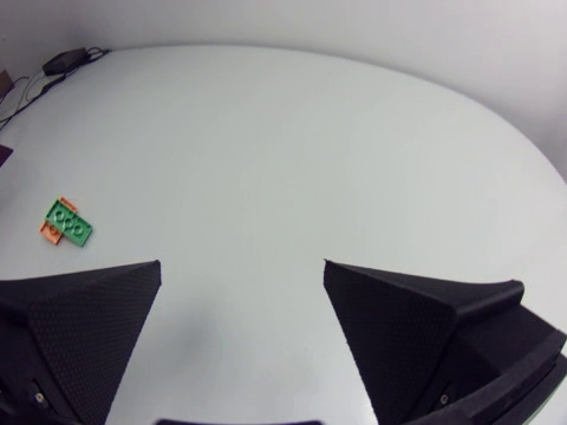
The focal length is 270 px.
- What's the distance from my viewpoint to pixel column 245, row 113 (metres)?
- 0.42 metres, roughly.
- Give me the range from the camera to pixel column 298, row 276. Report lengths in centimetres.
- 27 centimetres from the camera.
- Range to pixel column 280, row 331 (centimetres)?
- Maybe 24 centimetres.
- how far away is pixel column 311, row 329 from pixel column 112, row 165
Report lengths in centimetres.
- Roughly 37 centimetres.
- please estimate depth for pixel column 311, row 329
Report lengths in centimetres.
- Depth: 24 centimetres.
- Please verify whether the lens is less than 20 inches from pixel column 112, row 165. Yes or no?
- Yes.
